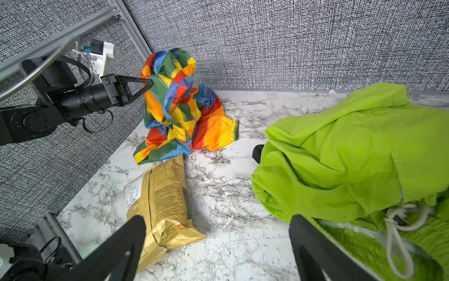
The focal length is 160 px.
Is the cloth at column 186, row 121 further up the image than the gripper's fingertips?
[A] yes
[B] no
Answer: [A]
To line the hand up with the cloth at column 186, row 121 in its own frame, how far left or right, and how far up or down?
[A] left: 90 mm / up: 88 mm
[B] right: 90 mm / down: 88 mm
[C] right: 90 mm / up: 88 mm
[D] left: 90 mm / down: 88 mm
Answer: [D]
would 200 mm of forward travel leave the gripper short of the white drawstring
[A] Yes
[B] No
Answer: [B]
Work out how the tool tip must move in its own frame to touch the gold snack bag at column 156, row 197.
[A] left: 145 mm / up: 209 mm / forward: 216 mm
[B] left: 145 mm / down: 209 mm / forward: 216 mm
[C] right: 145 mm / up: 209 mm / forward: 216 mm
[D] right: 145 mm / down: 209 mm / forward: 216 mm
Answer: [B]
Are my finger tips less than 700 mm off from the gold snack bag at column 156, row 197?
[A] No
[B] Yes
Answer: [B]
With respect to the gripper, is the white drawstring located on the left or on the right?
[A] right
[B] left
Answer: [A]
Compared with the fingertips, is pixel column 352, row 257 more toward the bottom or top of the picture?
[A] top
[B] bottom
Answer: [B]
